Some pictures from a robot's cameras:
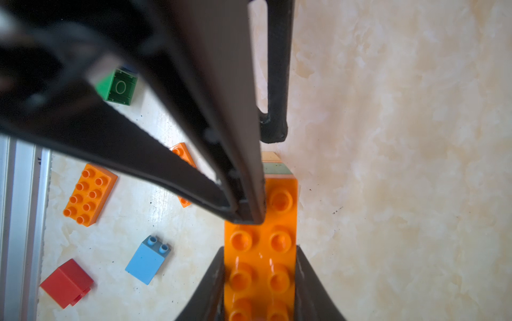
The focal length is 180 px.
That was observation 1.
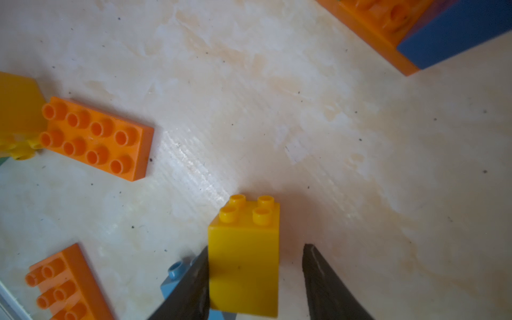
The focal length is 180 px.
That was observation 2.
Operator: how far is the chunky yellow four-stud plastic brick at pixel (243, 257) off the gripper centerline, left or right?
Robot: 0.6 centimetres to the left
